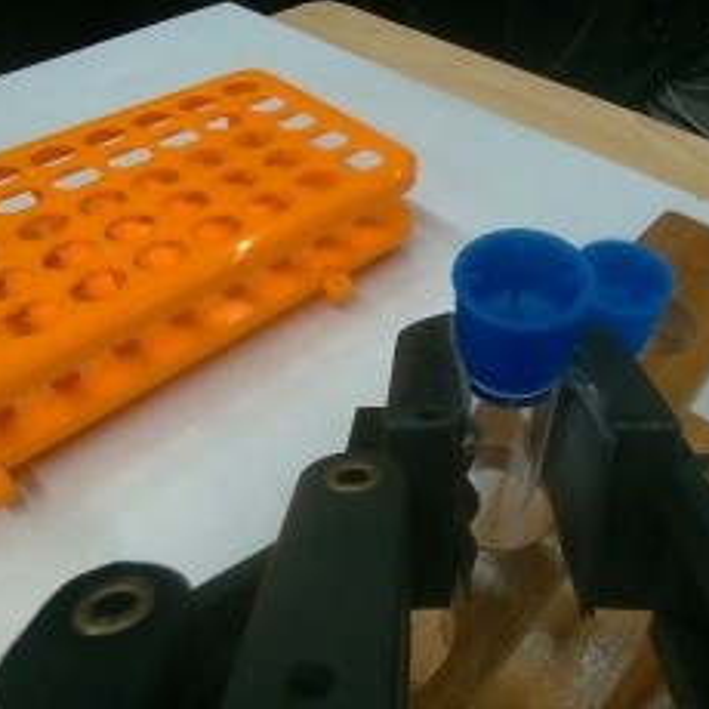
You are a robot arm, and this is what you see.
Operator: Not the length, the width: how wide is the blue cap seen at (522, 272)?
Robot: 1.3 cm.
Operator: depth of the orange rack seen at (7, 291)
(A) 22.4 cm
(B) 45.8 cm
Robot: A
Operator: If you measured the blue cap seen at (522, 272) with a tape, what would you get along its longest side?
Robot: 2.1 cm.
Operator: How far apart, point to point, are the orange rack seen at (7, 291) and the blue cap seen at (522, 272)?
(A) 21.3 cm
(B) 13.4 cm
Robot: A
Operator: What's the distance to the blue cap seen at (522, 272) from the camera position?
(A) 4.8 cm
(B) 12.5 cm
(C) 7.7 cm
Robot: C
